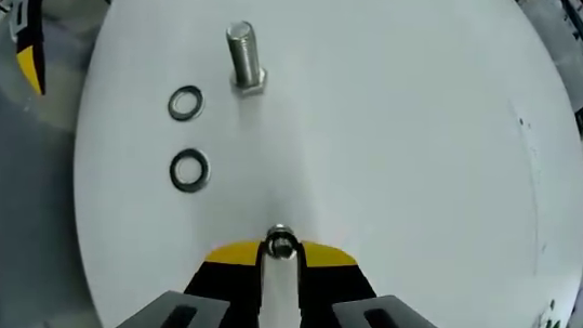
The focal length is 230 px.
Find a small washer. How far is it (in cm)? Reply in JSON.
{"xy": [183, 186], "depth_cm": 17.2}
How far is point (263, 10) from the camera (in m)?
0.228
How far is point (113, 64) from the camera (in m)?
0.215
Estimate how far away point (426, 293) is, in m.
0.138
